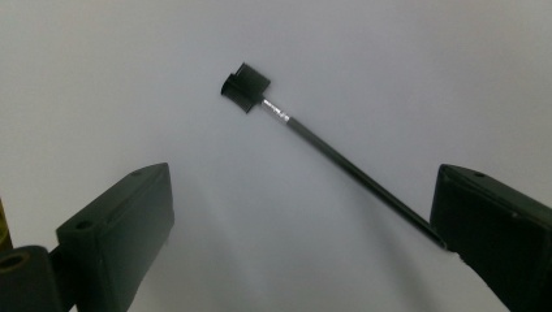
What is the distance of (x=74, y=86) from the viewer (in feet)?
0.663

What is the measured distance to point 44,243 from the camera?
18.7 cm

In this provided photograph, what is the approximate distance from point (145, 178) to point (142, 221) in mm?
12

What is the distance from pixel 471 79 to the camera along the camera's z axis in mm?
161

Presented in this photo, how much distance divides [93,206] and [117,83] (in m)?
0.161

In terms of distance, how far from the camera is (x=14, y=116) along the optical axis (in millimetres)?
207

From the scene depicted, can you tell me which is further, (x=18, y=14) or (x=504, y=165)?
(x=18, y=14)

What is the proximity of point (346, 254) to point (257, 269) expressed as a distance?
0.171 feet

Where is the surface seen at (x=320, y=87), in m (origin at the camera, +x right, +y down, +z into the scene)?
(0.028, -0.042, 0.174)

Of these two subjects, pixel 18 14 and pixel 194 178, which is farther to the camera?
pixel 18 14

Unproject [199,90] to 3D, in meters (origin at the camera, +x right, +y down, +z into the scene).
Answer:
(-0.050, -0.043, 0.186)

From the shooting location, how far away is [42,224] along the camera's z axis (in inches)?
7.50

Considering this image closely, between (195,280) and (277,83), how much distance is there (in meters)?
0.130

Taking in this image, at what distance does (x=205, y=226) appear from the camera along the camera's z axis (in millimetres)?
173

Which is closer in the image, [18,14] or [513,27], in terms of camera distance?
[513,27]

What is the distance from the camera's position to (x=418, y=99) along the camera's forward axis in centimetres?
16.4

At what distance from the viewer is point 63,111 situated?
7.90 inches

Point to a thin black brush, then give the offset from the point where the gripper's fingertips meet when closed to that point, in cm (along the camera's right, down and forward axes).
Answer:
(326, 151), offset (2.1, -0.9, 5.4)
